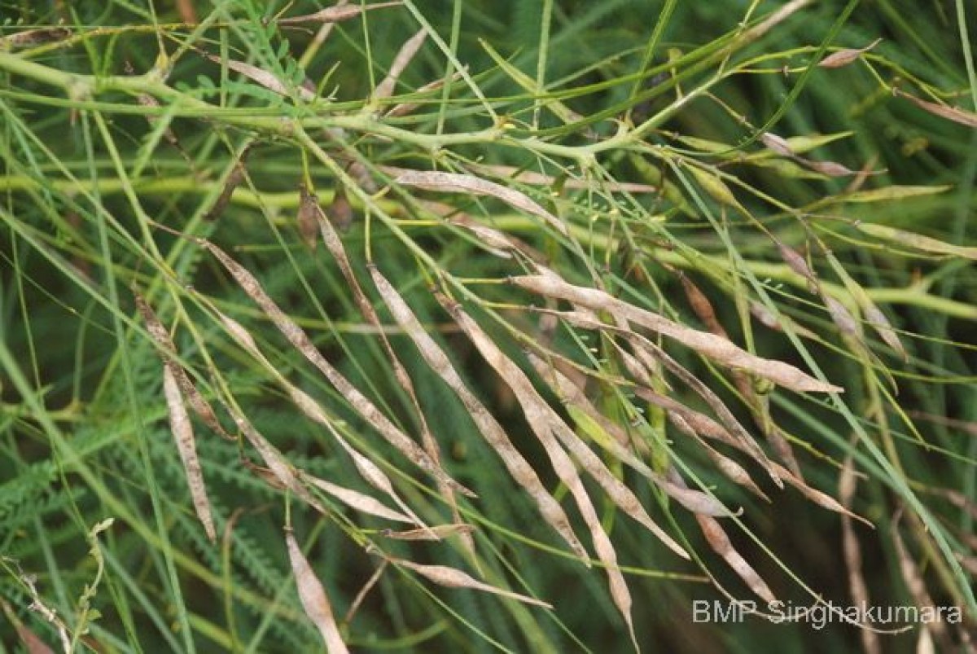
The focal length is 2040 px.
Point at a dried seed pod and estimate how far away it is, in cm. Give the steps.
Pixel: (677, 332)
Endpoints: (510, 279), (838, 391)
Size in the image = √((838 - 510)² + (391 - 279)²) = 347 px
Actual size ≈ 10.0 cm
Distance = focal length × actual size / size in the image = 2040 × 10.0 / 347 = 58.8 cm
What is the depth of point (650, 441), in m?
0.619
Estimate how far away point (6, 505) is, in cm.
78.0
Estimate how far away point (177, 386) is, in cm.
61.3
